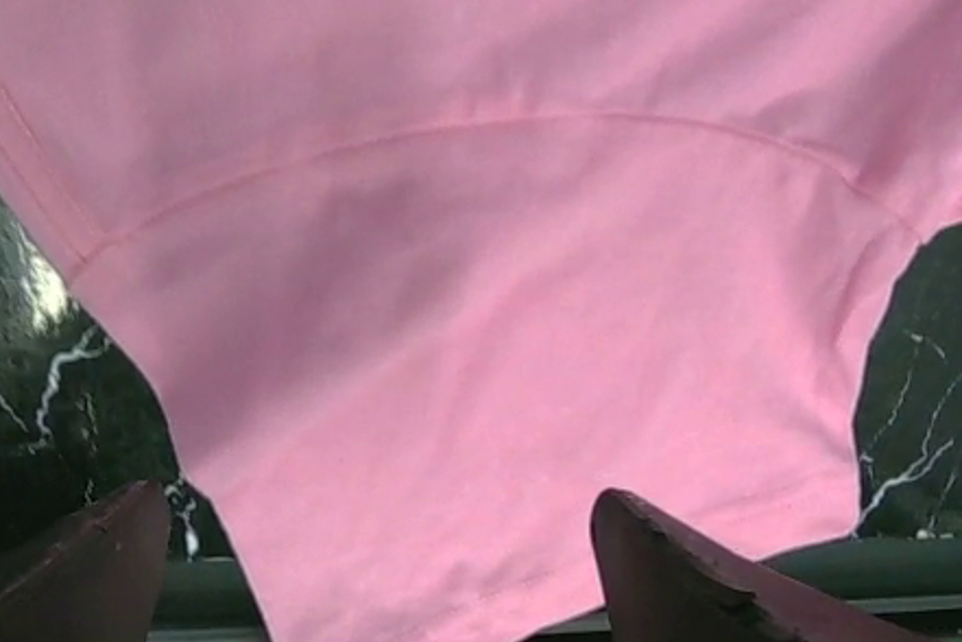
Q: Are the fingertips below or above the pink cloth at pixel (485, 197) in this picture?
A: In the picture, the fingertips are below the pink cloth at pixel (485, 197).
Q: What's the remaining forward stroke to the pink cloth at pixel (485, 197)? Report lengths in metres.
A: Around 0.089 metres to go.
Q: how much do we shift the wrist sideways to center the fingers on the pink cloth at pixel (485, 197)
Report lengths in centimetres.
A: That's 2.4 centimetres right.
